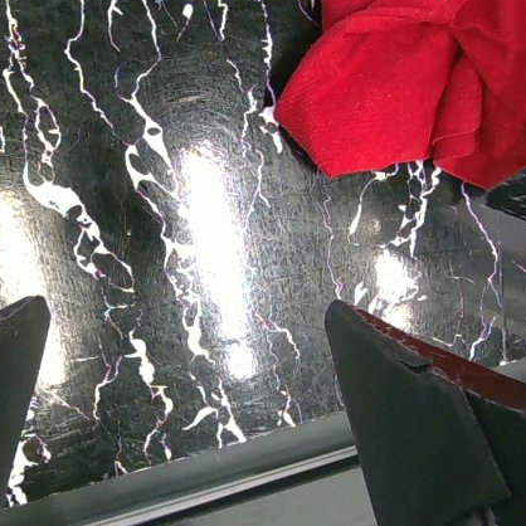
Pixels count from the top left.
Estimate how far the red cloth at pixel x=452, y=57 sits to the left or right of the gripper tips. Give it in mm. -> Right: 143 millimeters.
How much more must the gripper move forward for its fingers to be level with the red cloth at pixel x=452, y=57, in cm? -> 17.2 centimeters.
